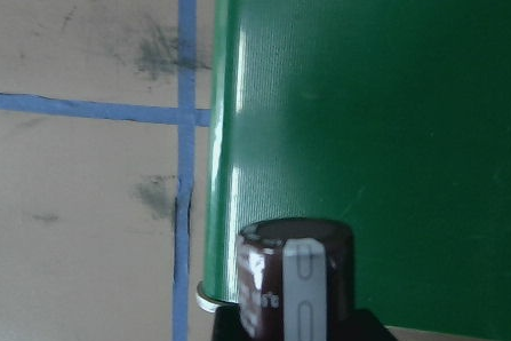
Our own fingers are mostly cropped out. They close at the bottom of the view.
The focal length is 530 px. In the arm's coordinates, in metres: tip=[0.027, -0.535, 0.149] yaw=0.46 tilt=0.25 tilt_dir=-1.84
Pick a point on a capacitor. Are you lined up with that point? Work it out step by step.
Capacitor: pixel (293, 261)
Spot straight below the gripper: (312, 221)
Gap right in the image ≈ 0.002 m
Gap up in the image ≈ 0.042 m (as if seen from straight overhead; perspective puts the point's pixel below the landing spot)
Image right, in the arm's axes = (cos(yaw), sin(yaw)) = (cos(0.46), sin(0.46)) = (0.896, 0.444)
Image up, in the arm's axes = (-sin(yaw), cos(yaw)) = (-0.444, 0.896)
Move = gap right × image right + gap up × image up = 0.002 × (0.896, 0.444) + 0.042 × (-0.444, 0.896) = (-0.017, 0.039) m
Goal = tip + move = (0.027, -0.535) + (-0.017, 0.039) = (0.010, -0.496) m
Length of the move = √((-0.017)² + 0.039²) = 0.043 m
Lined up (within 0.02 m)? 0.043 ≥ 0.02, so no
